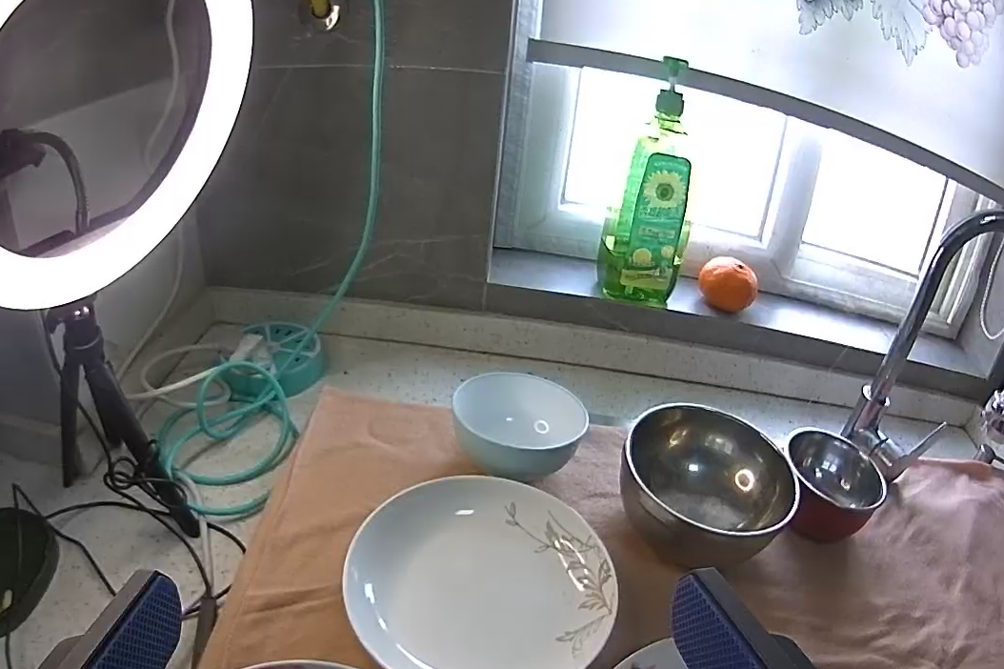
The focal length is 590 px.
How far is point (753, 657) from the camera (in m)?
0.076
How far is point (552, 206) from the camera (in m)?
0.719
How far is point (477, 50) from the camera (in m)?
0.509
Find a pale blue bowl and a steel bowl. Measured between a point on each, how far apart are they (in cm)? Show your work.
Pale blue bowl: at (519, 424), depth ≈ 49.8 cm
Steel bowl: at (707, 484), depth ≈ 43.9 cm
Gap in the image plane ≈ 15.8 cm
Depth gap = 49.8 - 43.9 = 5.9 cm
Straight-line distance = √(gap in the image plane² + depth gap²) = √(15.8² + 5.9²) = 16.9 cm
